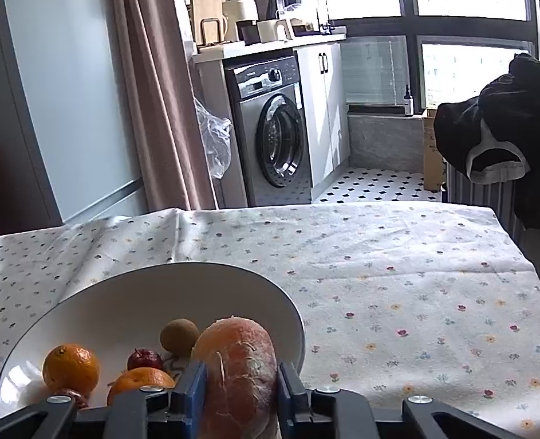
is the spot at pixel x=473, y=15 nearer to camera compared to the spot at pixel x=170, y=341
(yes/no)
no

Between the spot at pixel x=178, y=143 and the spot at pixel x=26, y=402, which is nearer the lens? Answer in a sentence.
I'd say the spot at pixel x=26, y=402.

Checking: how far is the spot at pixel x=489, y=1 from my camera right now (metres)? Tell me briefly.
Roughly 2.1 m.

Tell me which of the spot at pixel x=491, y=34 and the spot at pixel x=98, y=105 sits nearer to the lens. Answer in a sentence.
The closer one is the spot at pixel x=98, y=105.

